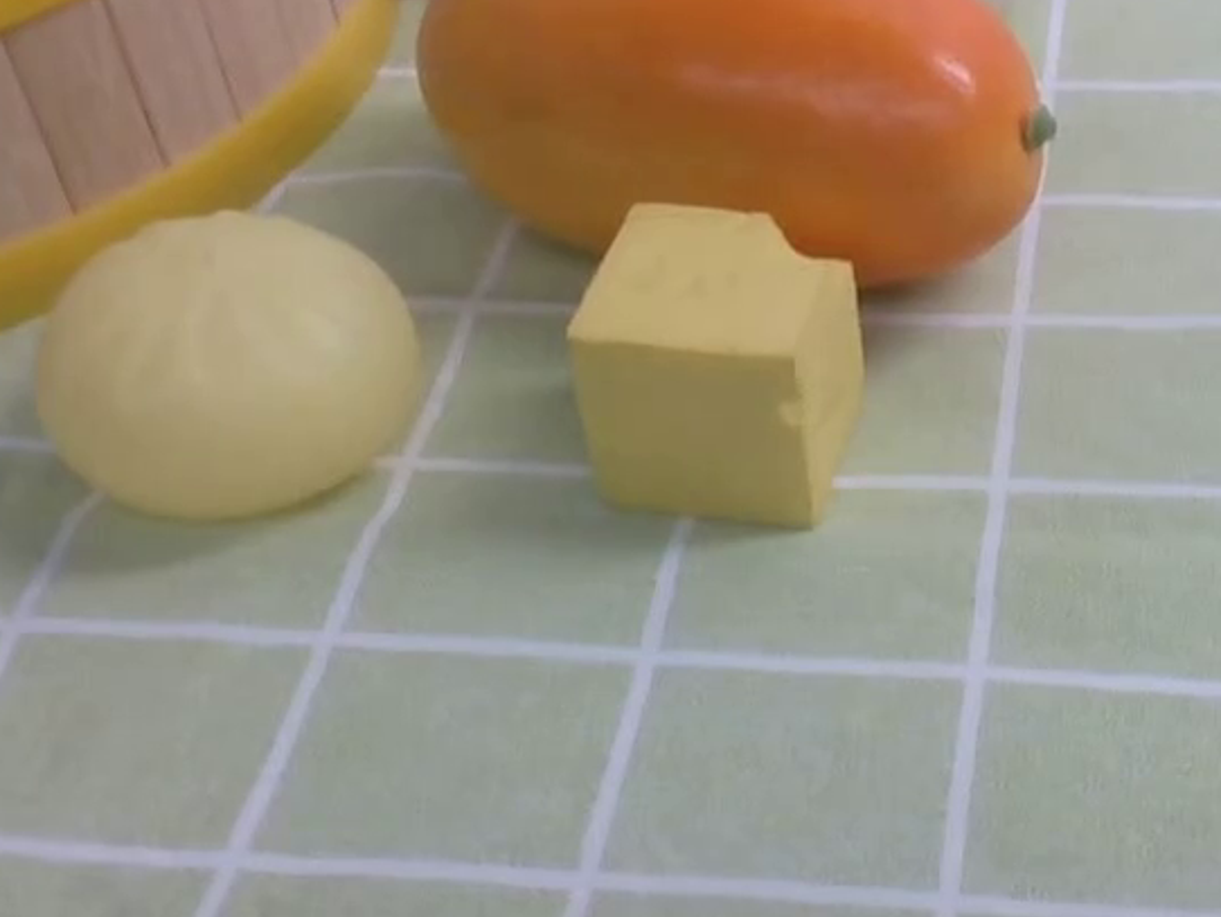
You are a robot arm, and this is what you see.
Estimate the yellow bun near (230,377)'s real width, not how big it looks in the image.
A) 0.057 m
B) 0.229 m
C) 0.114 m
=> A) 0.057 m
